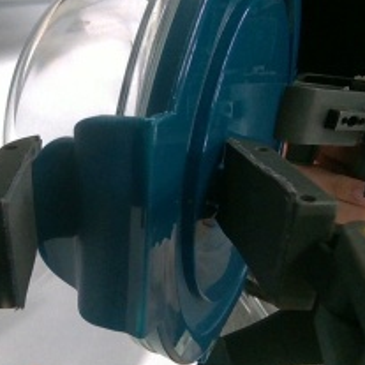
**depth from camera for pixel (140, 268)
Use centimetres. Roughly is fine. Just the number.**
9

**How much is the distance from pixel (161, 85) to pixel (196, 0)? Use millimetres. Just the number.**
22

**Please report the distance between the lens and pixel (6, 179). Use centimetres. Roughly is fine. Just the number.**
8

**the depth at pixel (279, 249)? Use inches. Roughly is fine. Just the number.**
3

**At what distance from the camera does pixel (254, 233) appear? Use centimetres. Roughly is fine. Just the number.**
10

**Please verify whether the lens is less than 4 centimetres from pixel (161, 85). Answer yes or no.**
No

